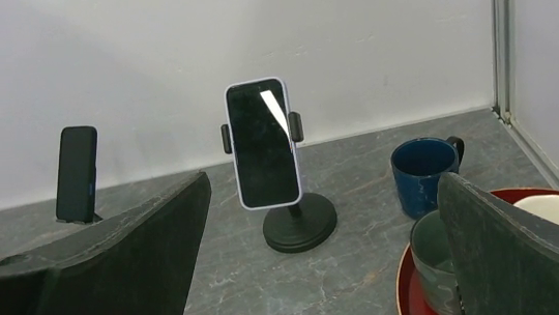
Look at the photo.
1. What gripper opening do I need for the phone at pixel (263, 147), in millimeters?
71 millimetres, roughly.
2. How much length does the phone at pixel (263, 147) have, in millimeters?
Around 146 millimetres long.
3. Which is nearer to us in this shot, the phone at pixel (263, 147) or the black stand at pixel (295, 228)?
The nearer one is the phone.
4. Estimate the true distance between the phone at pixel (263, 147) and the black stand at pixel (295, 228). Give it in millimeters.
The distance is about 169 millimetres.
